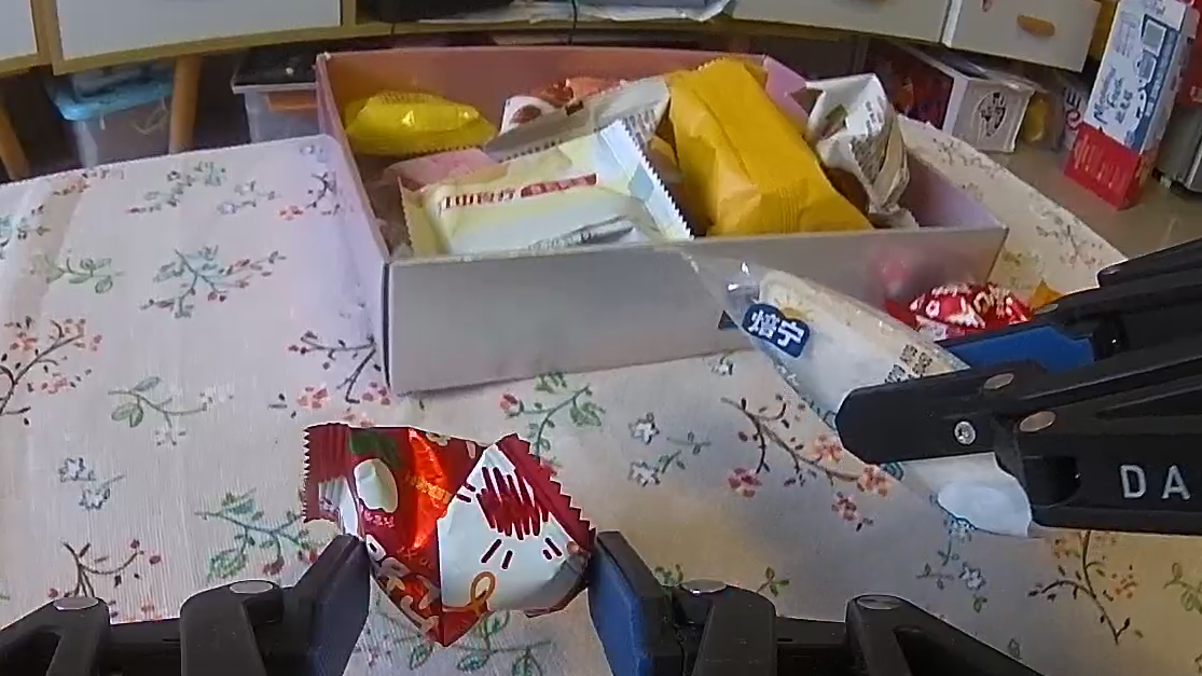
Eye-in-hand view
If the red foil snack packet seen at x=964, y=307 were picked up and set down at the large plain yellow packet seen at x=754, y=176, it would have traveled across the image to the left.
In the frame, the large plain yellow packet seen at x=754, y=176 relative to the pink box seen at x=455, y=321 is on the right.
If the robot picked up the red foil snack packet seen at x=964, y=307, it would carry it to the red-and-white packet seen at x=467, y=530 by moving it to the left in the frame.
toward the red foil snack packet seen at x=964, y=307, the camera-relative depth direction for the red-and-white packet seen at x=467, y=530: farther
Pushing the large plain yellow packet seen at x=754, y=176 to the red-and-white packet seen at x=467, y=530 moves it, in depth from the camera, closer
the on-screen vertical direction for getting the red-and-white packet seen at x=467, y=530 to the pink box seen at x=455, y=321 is up
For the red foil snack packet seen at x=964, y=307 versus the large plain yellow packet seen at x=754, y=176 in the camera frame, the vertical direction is down.
